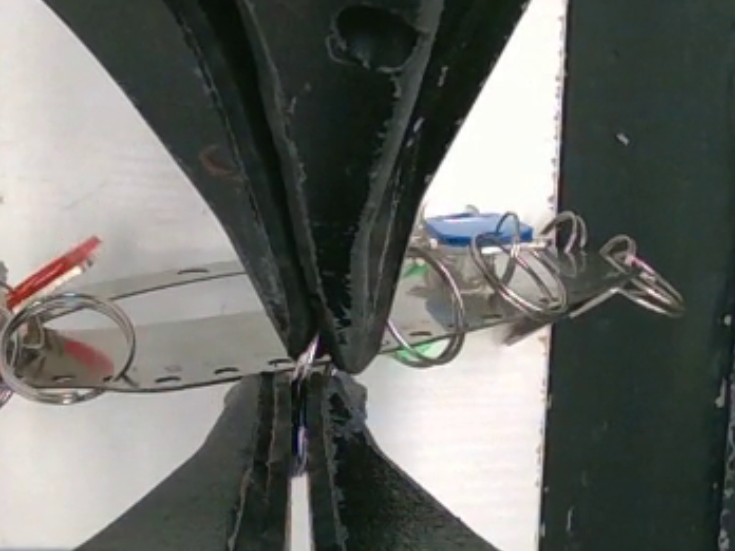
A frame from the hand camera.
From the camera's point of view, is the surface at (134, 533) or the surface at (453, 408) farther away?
The surface at (453, 408)
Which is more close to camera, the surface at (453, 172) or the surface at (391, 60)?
The surface at (391, 60)
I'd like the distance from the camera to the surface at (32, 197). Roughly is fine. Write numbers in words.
Two hundred seventy-seven millimetres
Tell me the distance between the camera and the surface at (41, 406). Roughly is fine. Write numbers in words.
Two hundred eighty-eight millimetres
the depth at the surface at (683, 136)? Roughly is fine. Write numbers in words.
Two hundred ninety-three millimetres
